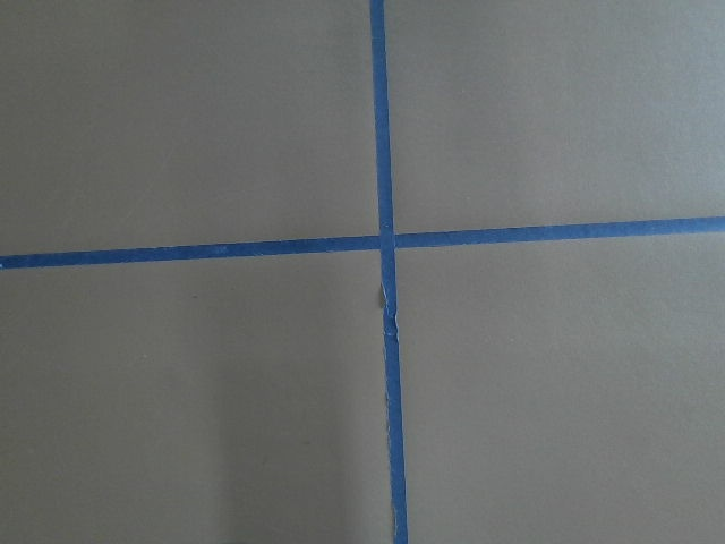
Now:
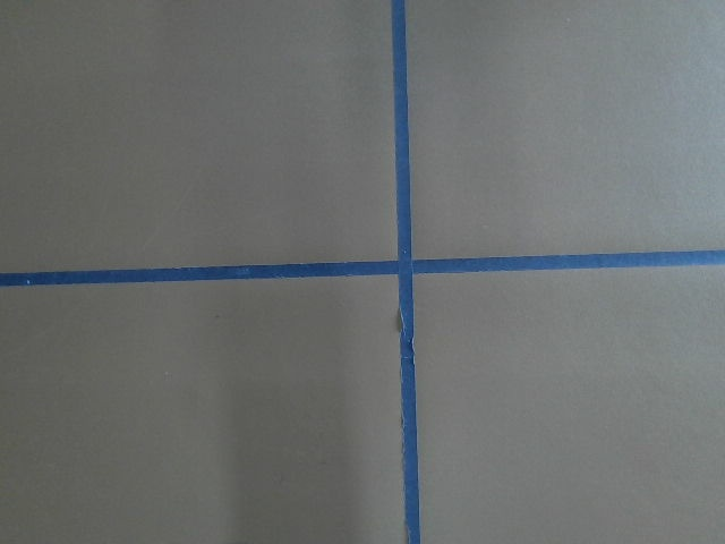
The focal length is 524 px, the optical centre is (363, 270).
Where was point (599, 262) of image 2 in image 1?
[586, 232]
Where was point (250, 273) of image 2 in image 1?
[228, 252]
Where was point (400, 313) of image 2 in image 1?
[382, 288]
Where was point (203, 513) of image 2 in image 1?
[185, 498]
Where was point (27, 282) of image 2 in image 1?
[1, 266]
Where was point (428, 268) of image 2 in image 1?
[411, 242]
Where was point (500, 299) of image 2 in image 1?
[484, 273]
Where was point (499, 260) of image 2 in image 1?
[483, 232]
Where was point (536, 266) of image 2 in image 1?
[521, 238]
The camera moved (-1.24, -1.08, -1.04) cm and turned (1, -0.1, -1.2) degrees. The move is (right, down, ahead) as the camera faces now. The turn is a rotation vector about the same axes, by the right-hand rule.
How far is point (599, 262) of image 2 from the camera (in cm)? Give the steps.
In image 1: (586, 232)
Lens distortion: small
Without the rotation = (586, 232) rotated by (-1, 0.1, 1.2) degrees = (588, 246)
Disparity in y = 246 - 262 = -16 px
Pixels from centre = 246 - 270 = -24 px
Depth = (focal length * move down - pixels from centre * move ahead) / disparity = (524 * (-1.08) - (-24) * (-1.04)) / (-16) = (-565.92 - 24.96) / (-16) = -590.88 / (-16) = 36.9 cm
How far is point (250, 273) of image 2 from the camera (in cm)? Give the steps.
In image 1: (228, 252)
Lens distortion: small
Without the rotation = (228, 252) rotated by (-1, 0.1, 1.2) degrees = (229, 258)
Disparity in x = 229 - 250 = -21 px
Pixels from centre = 229 - 363 = -134 px
Depth = (focal length * move right - pixels from centre * move ahead) / disparity = (524 * (-1.24) - (-134) * (-1.04)) / (-21) = (-649.76 - 139.36) / (-21) = -789.12 / (-21) = 37.6 cm
